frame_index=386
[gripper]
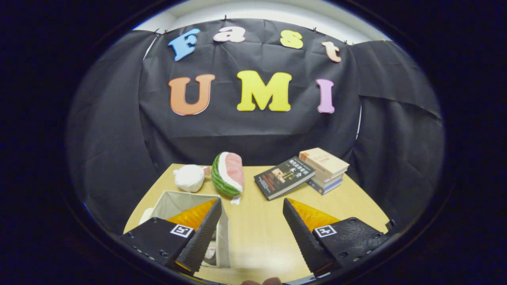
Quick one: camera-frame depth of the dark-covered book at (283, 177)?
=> Approx. 0.571 m
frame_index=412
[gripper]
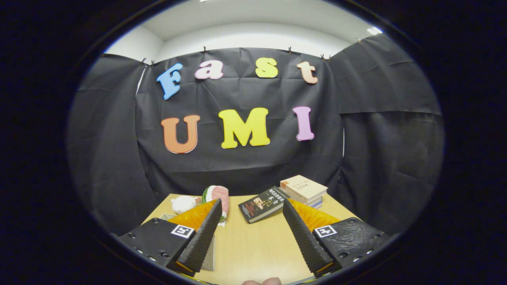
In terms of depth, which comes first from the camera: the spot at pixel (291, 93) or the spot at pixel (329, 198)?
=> The spot at pixel (329, 198)
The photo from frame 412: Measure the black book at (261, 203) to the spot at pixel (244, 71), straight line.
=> Approx. 1.066 m
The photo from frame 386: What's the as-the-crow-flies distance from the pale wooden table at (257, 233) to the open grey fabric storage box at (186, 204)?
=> Approx. 0.269 m
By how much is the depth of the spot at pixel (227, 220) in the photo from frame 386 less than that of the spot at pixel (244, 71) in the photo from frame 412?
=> 0.472 m
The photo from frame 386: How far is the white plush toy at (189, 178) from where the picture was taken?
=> Approx. 0.492 m
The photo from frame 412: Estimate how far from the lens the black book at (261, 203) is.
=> Approx. 0.611 m
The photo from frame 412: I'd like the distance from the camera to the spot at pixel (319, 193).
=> Approx. 0.558 m
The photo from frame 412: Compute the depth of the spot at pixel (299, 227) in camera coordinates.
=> Approx. 0.084 m
